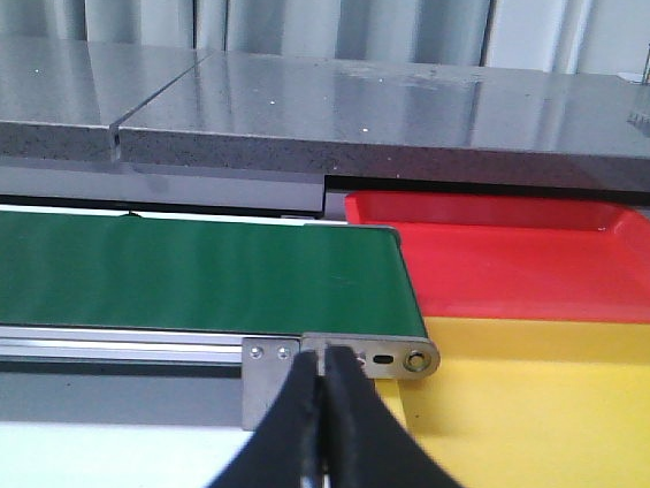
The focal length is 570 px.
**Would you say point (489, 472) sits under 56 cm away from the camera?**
Yes.

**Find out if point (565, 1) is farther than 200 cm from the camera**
No.

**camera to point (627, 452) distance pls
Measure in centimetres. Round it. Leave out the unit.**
35

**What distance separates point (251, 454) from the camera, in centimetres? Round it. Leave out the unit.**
8

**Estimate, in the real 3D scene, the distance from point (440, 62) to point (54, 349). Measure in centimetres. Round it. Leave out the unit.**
109

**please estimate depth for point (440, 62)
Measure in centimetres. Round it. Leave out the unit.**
122

